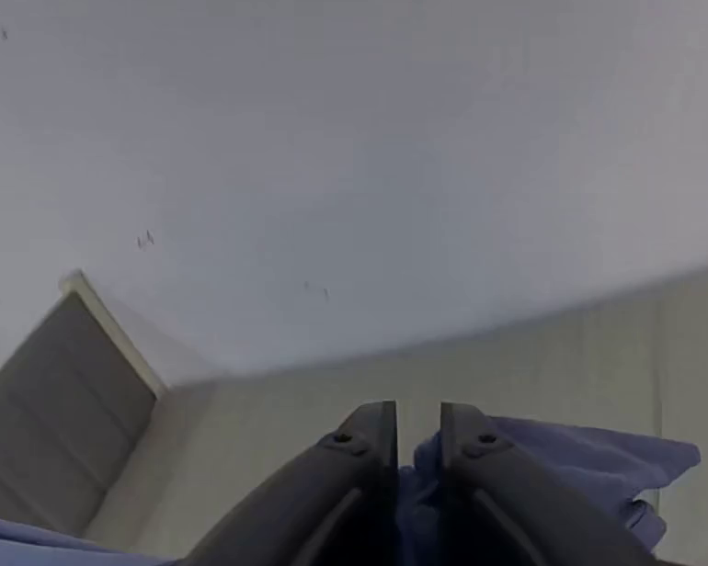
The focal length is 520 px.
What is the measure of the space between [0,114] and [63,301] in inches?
18.25

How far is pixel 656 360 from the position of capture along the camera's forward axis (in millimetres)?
759

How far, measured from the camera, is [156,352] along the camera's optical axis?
132.4cm

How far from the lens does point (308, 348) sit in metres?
1.184

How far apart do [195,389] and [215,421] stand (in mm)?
181

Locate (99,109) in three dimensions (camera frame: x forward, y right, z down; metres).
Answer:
(0.940, -0.520, -0.326)

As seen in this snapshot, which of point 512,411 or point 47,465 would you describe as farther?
point 47,465

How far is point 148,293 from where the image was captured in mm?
1205

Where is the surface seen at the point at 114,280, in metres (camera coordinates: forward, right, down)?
(1.206, -0.584, 0.010)

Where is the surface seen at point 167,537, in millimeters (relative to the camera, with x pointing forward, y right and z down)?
(916, -362, 497)

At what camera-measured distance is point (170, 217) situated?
1056 millimetres

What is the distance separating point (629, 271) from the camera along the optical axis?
35.34 inches

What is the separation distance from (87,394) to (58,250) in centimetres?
36.0

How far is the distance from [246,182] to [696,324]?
2.791ft

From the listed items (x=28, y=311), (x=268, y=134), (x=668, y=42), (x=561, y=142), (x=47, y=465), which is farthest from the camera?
(x=28, y=311)

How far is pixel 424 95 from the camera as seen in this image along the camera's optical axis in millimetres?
794

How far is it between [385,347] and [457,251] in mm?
283

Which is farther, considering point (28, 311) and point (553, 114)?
point (28, 311)

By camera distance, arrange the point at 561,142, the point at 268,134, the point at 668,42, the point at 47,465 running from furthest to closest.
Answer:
the point at 47,465
the point at 268,134
the point at 561,142
the point at 668,42

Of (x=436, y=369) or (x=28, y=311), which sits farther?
(x=28, y=311)

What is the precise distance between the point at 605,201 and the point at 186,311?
36.90 inches

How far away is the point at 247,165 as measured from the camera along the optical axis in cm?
94.3

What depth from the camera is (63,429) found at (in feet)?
3.483
